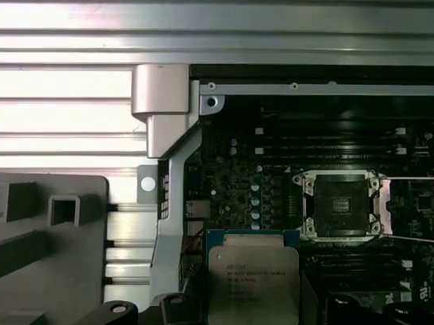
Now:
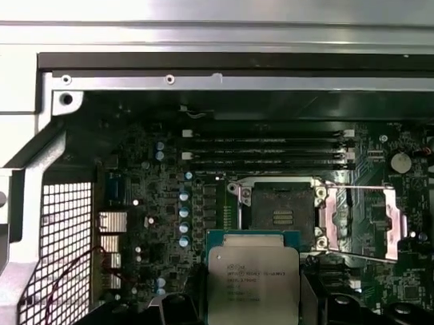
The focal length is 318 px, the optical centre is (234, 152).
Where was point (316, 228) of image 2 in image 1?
[371, 215]
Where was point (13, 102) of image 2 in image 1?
[171, 104]
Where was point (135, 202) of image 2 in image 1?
[213, 192]
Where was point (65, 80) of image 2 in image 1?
[211, 86]
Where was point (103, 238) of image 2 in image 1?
[189, 223]
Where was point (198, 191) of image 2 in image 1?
[266, 182]
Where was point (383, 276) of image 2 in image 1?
[429, 258]
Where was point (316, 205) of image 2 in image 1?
[370, 195]
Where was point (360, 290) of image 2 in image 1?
[410, 269]
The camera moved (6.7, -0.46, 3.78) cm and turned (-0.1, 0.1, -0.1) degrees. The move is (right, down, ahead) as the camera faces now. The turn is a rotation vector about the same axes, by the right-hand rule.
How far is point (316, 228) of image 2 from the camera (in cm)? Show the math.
Same point in image 1: (371, 215)
Lens distortion: small
Without the rotation = (371, 215) rotated by (0.1, -0.1, 0.1) degrees = (370, 215)
Disparity in x = 370 - 316 = 54 px
Pixels from centre = 370 - 234 = 136 px
Depth = (focal length * move right - pixels from centre * move ahead) / disparity = (318 * 6.7 - 136 * 3.78) / 54 = (2130.6 - 514.08) / 54 = 1616.52 / 54 = 29.9 cm
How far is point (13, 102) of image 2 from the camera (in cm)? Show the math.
Same point in image 1: (171, 104)
Lens distortion: small
Without the rotation = (171, 104) rotated by (0.1, -0.1, 0.1) degrees = (170, 103)
Disparity in x = 170 - 13 = 157 px
Pixels from centre = 170 - 234 = -64 px
Depth = (focal length * move right - pixels from centre * move ahead) / disparity = (318 * 6.7 - (-64) * 3.78) / 157 = (2130.6 - (-241.92)) / 157 = 2372.52 / 157 = 15.1 cm
